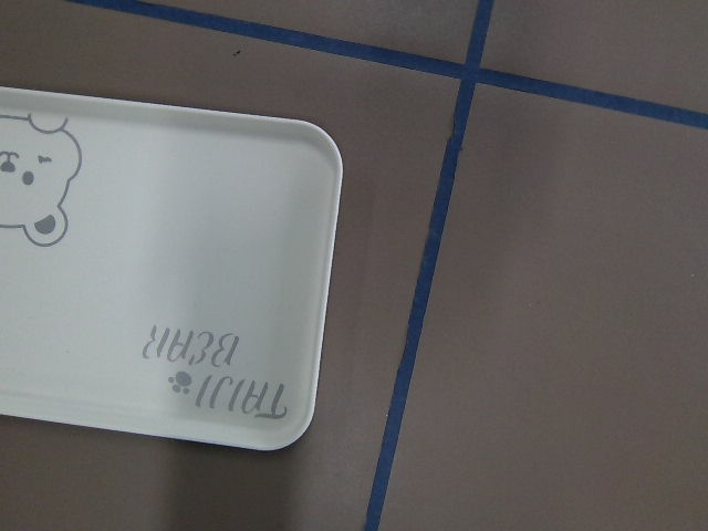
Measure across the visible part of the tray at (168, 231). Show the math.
Actual size ≈ 22.5 cm
Edges: (137, 432), (173, 108)
Size in the image = √((173 - 137)² + (432 - 108)²) = 326 px
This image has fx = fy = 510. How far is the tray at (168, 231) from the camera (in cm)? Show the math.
Distance from the camera = focal length × actual size / size in the image = 510 × 22.5 / 326 = 35.2 cm
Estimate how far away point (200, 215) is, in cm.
35.5
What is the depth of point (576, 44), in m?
0.346
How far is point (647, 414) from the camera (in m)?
0.351
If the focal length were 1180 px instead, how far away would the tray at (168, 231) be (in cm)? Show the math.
Distance from the camera = focal length × actual size / size in the image = 1180 × 22.5 / 326 = 81.4 cm
